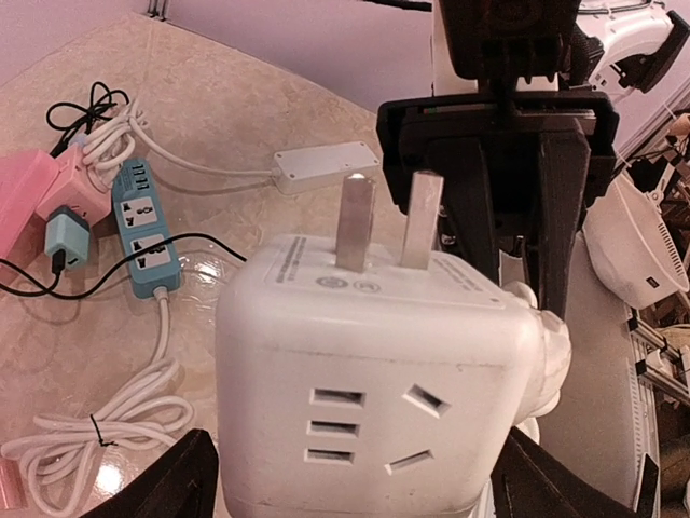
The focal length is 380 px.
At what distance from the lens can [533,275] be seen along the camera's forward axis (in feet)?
0.446

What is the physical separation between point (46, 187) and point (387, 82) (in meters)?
0.622

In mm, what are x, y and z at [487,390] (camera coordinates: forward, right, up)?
(60, 24, -23)

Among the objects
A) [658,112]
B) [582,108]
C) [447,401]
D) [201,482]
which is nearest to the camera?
[447,401]

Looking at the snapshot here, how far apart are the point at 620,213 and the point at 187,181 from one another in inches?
31.41

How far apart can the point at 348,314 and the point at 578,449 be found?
1.920 ft

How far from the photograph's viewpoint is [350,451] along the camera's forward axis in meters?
0.062

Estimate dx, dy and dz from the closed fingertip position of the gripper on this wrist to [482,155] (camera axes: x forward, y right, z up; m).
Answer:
(0.030, 0.046, 0.087)

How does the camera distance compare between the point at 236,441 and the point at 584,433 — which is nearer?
the point at 236,441

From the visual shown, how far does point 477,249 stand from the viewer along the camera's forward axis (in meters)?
0.118

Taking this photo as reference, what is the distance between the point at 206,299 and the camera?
1.182 feet

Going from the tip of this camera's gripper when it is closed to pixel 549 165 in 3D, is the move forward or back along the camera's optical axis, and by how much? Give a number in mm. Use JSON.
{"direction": "forward", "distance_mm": 20}

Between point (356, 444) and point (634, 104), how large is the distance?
32.42 inches

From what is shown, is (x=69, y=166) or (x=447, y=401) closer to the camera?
(x=447, y=401)

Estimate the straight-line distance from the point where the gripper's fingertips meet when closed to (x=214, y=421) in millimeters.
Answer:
255

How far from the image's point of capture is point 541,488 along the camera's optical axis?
6.2 cm

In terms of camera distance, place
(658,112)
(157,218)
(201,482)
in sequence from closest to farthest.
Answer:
(201,482) < (157,218) < (658,112)

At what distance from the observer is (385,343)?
0.190 feet

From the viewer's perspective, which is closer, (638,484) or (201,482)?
(201,482)

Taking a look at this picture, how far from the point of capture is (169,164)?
0.427 m

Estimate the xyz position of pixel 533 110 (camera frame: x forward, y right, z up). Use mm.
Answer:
(128, 72, 57)

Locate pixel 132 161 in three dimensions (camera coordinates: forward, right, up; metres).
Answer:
(0.370, -0.239, 0.109)

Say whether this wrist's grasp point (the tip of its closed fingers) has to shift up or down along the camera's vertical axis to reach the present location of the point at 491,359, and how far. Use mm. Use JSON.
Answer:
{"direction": "up", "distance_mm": 34}

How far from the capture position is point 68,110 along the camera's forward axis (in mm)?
401

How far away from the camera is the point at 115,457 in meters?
0.246

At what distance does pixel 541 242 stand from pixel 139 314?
1.105 feet

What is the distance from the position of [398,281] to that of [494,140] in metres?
0.085
